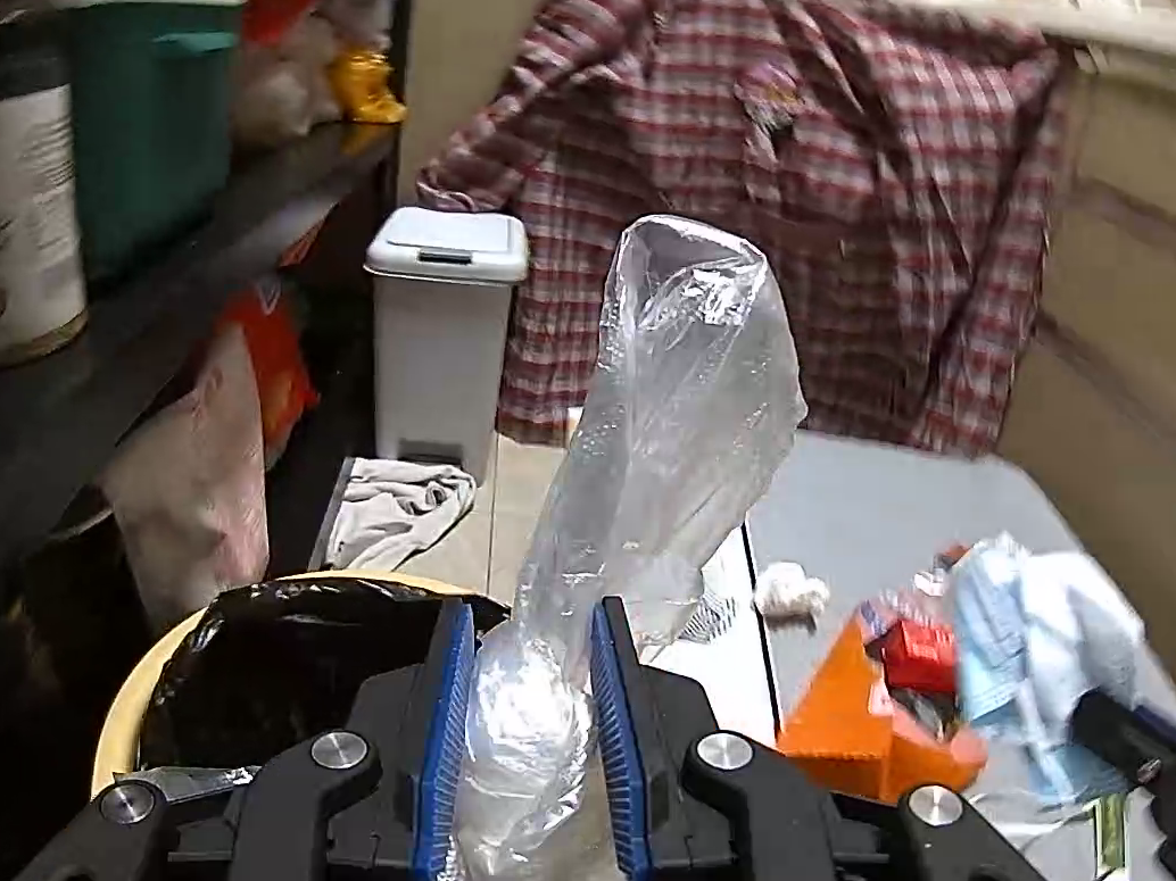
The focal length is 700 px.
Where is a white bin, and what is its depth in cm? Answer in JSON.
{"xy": [448, 268], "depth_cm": 80.9}
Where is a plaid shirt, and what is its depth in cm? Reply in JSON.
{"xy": [884, 146], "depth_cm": 77.6}
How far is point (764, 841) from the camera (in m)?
0.060
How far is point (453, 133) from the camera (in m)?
0.957
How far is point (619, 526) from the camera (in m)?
0.126
